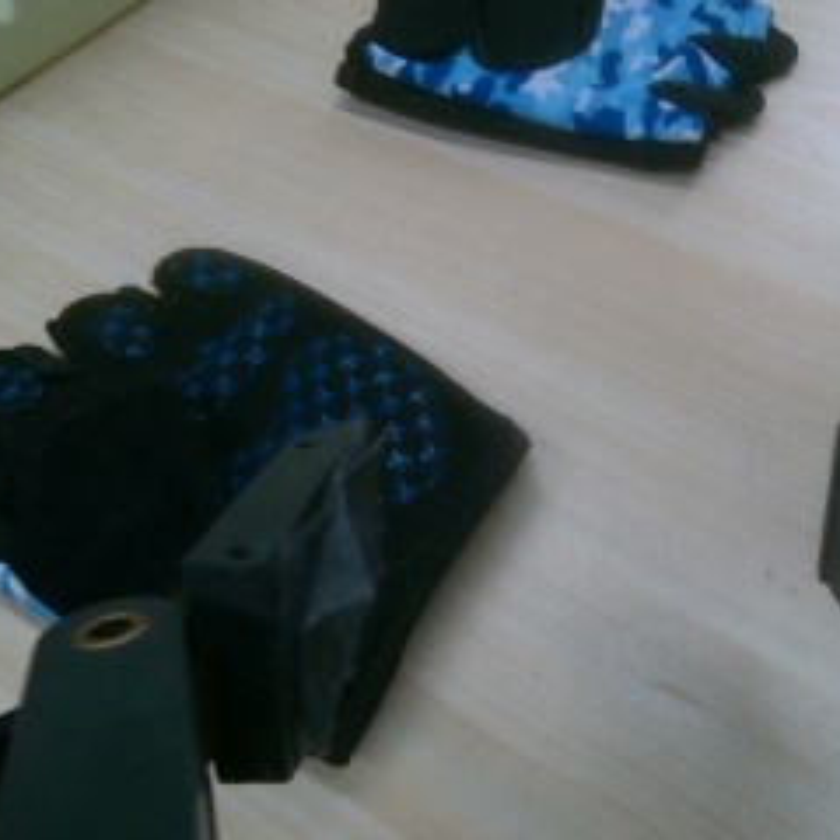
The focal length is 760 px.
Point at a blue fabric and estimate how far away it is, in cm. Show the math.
Location: (586, 96)
Endpoints: (379, 71), (726, 71)
Span in pixels = 726 - 379 = 347 px
Real span ≈ 9.5 cm
Depth = focal length · real span / span in pixels = 760 · 9.5 / 347 = 20.8 cm
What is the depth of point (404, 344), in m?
0.18
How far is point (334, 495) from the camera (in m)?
0.08
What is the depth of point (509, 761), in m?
0.13
